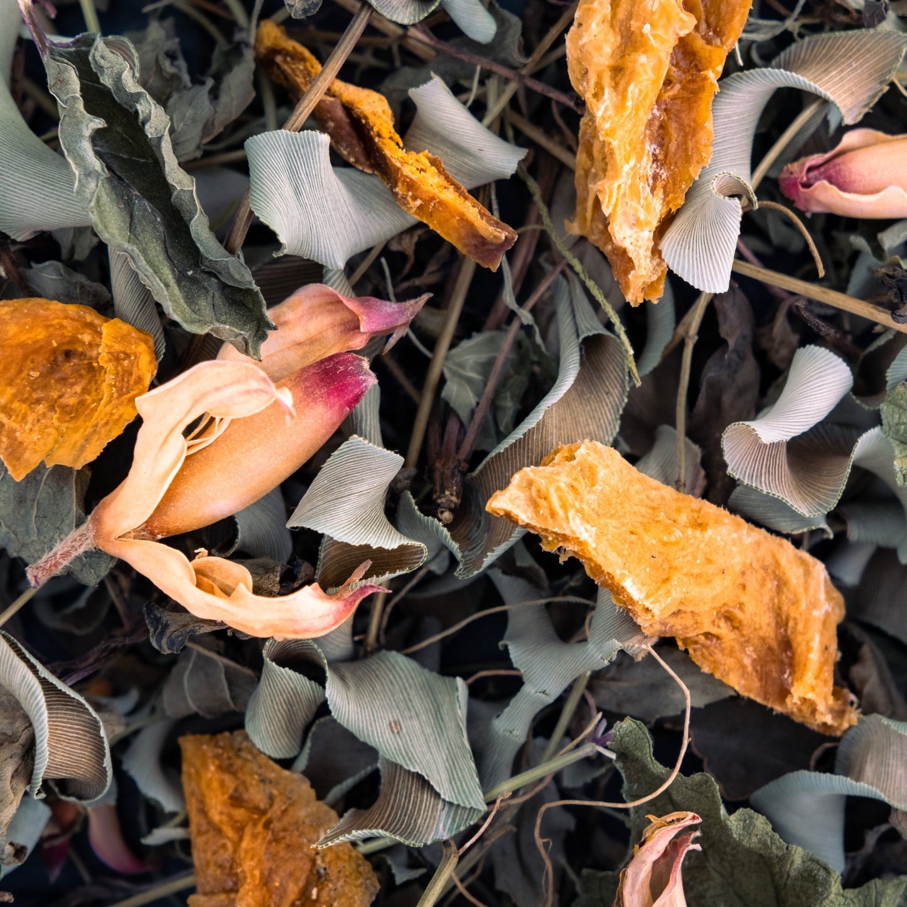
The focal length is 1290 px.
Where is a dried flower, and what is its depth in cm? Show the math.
Pixel: (240, 458)
Edge pixels: (156, 583), (349, 297)
Span in pixels = √((349 − 156)² + (583 − 297)²) = 345 px
Actual span ≈ 2.5 cm
Distance from the camera = focal length × actual span ÷ span in pixels = 1290 × 2.5 ÷ 345 = 9.3 cm
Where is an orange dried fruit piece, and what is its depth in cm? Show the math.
Pixel: (694, 577)
Edge pixels: (528, 468), (854, 710)
Span in pixels = √((854 − 528)² + (710 − 468)²) = 406 px
Actual span ≈ 3.1 cm
Distance from the camera = focal length × actual span ÷ span in pixels = 1290 × 3.1 ÷ 406 = 9.8 cm
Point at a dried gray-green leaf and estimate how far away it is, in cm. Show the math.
Pixel: (148, 195)
Edge pixels: (58, 45), (254, 356)
Span in pixels = √((254 − 58)² + (356 − 45)²) = 368 px
Actual span ≈ 2.6 cm
Distance from the camera = focal length × actual span ÷ span in pixels = 1290 × 2.6 ÷ 368 = 9.1 cm
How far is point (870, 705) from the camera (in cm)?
11.0
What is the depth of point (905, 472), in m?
0.100
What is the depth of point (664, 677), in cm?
11.0
